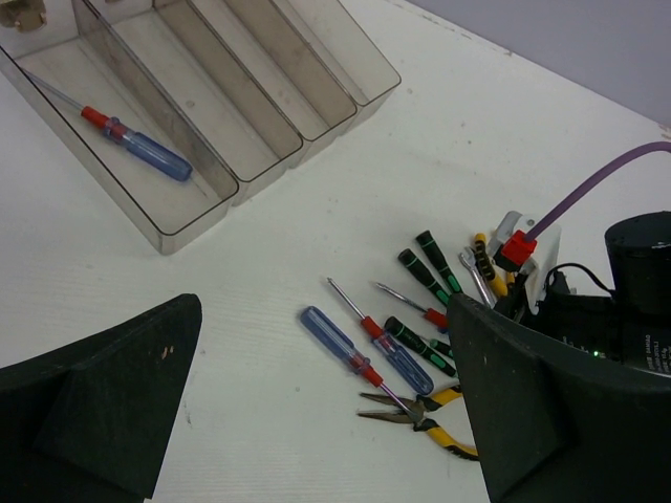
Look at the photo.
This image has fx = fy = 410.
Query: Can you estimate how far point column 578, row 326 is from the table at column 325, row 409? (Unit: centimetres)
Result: 22.8 centimetres
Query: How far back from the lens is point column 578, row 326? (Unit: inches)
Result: 12.7 inches
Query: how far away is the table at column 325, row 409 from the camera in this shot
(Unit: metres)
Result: 0.381 metres
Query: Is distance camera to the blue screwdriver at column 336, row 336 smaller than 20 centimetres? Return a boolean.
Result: false
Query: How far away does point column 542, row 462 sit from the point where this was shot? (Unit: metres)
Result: 0.080 metres
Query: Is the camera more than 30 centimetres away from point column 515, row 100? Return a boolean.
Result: true
